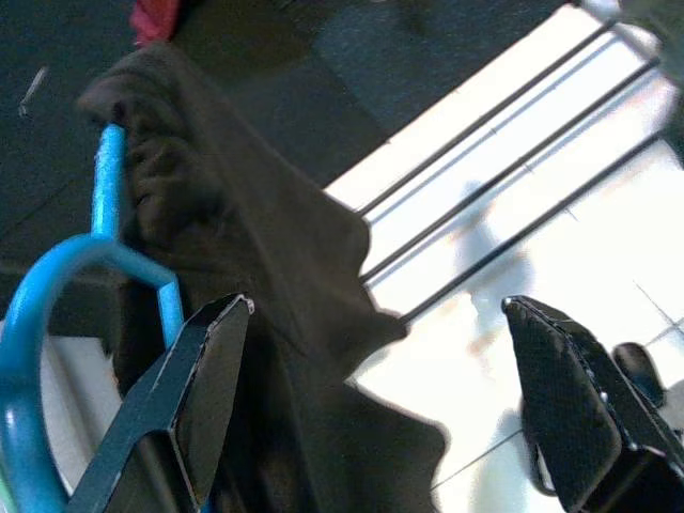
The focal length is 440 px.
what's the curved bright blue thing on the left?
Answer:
it looks like a blue clothes hanger.
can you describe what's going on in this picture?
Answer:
a dark piece of fabric is hanging in front of the camera, with two dark gripper fingers reaching in from the bottom. behind it there's a shiny pale tiled floor next to a darker floor area, and a few thin dark bars cross the bright part. a bit of red cloth pokes in at the top.
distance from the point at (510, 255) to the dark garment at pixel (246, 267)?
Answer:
740 millimeters
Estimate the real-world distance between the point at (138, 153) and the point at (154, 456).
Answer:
107 millimeters
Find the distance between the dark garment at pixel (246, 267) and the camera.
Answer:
151 millimeters
